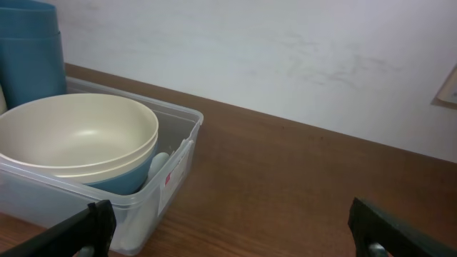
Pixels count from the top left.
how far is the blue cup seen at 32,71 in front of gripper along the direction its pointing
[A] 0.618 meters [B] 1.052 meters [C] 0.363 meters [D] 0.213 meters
D
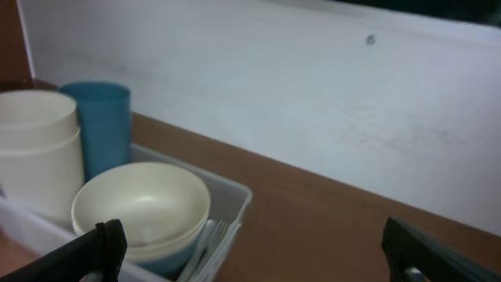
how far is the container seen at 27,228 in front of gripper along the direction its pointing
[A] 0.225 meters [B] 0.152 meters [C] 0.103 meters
B
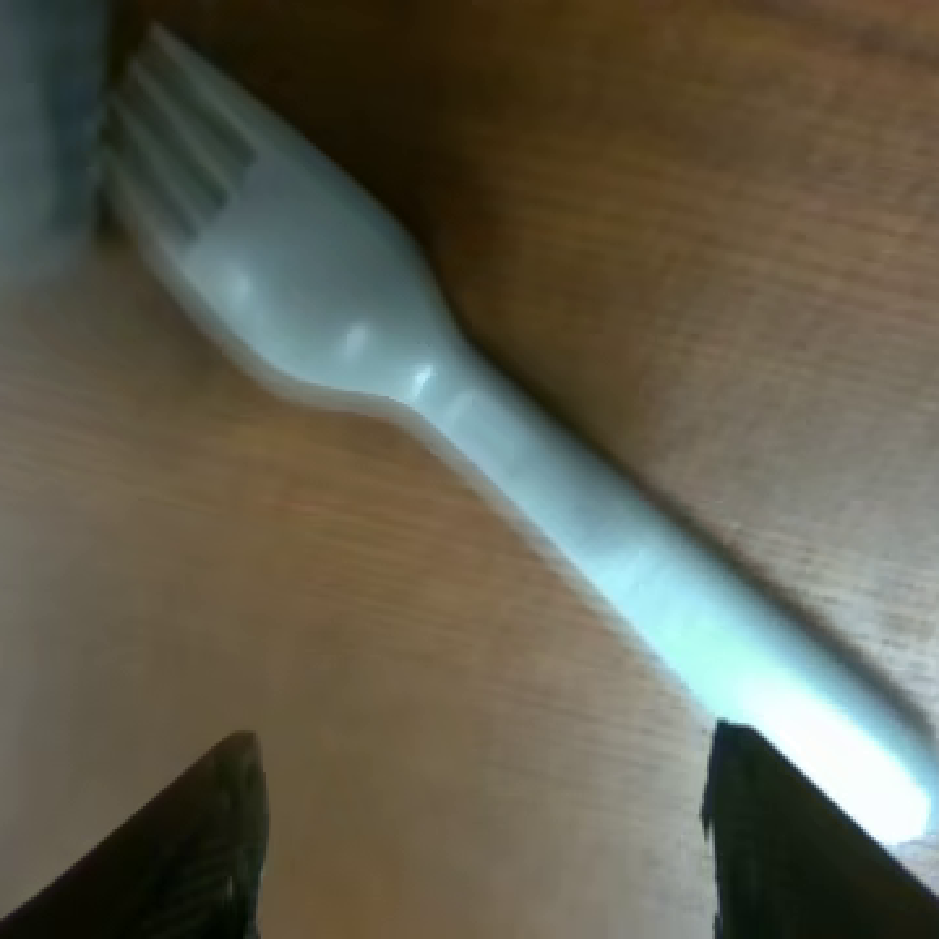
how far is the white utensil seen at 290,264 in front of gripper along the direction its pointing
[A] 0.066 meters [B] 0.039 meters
B
